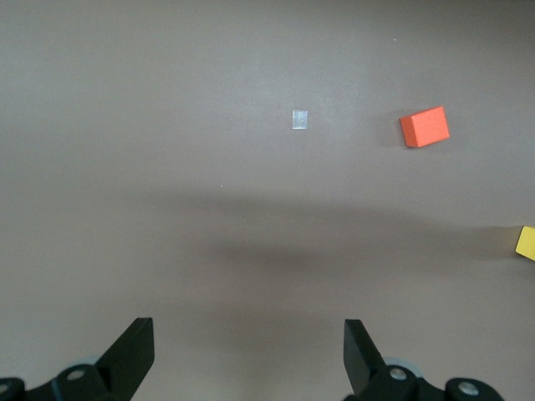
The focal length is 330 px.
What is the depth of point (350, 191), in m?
0.555
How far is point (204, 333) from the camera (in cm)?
61.9
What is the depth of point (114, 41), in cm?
51.4
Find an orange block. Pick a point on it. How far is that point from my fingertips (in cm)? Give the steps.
Where the fingertips would meet: at (249, 326), depth ≈ 16.4 cm
Orange block: at (424, 127), depth ≈ 48.6 cm
Forward = object depth - fingertip depth = 48.6 - 16.4 = 32.2 cm
Right of the fingertips ≈ 24.3 cm
Down from the fingertips ≈ -17.8 cm
Distance = √(forward² + right² + down²) = √(32.2² + 24.3² + (-17.8)²) = 44.1 cm
